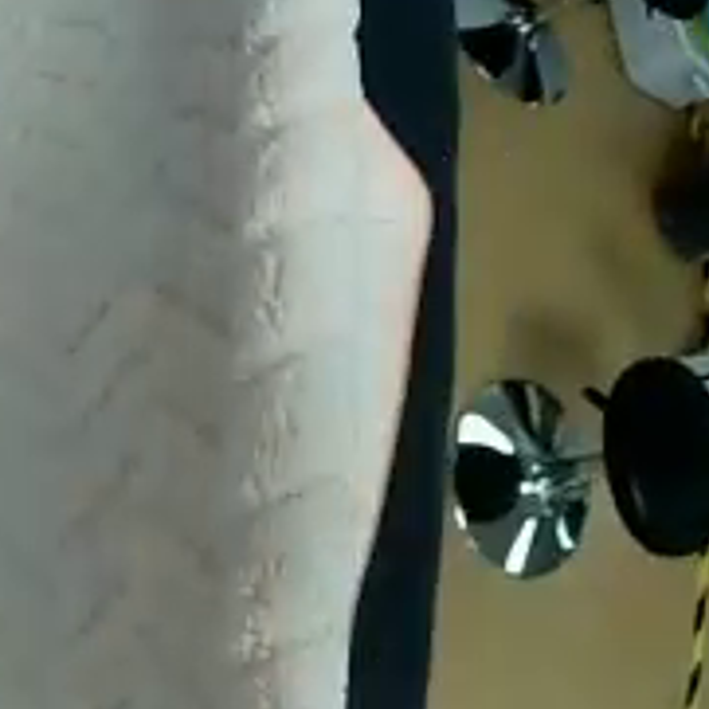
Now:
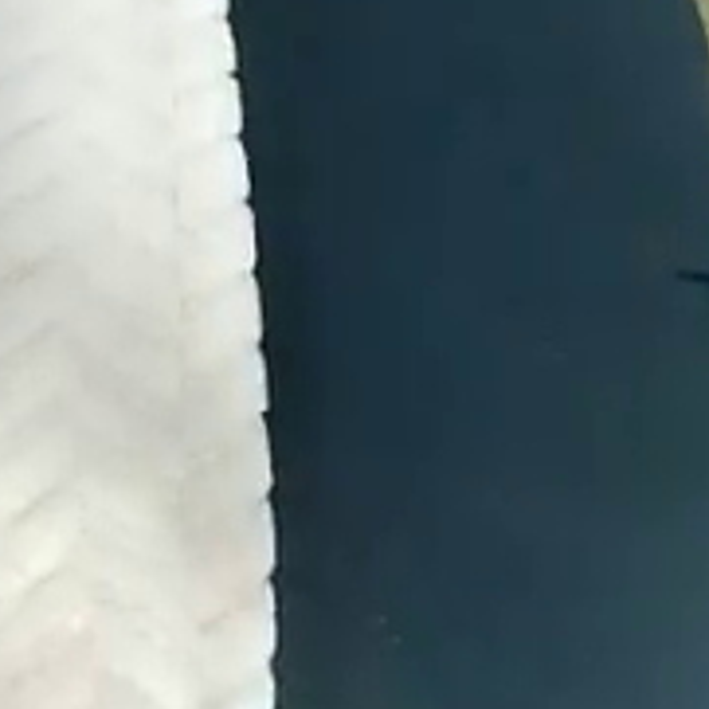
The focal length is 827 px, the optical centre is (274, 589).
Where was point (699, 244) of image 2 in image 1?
[398, 523]
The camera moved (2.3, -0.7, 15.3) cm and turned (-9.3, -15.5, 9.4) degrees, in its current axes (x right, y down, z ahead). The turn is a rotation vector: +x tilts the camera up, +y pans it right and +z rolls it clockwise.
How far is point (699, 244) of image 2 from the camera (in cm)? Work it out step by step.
Match in image 1: (398, 523)
Lens distortion: too large to triangulate
Depth ≈ 22.6 cm
